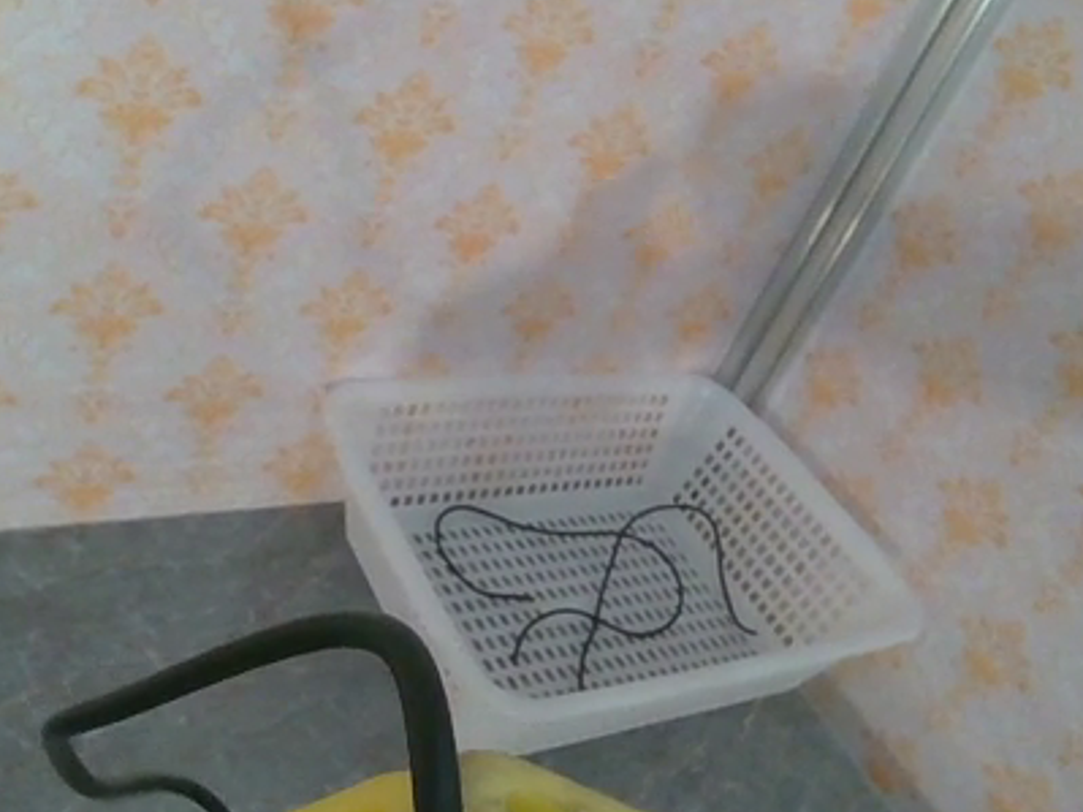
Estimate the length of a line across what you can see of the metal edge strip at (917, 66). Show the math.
Real span ≈ 4.3 cm
Edge pixels: (895, 53), (953, 88)
Apparent span = √((953 - 895)² + (88 - 53)²) = 68 px
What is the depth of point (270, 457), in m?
0.70
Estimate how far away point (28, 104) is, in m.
0.49
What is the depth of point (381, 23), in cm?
53.6
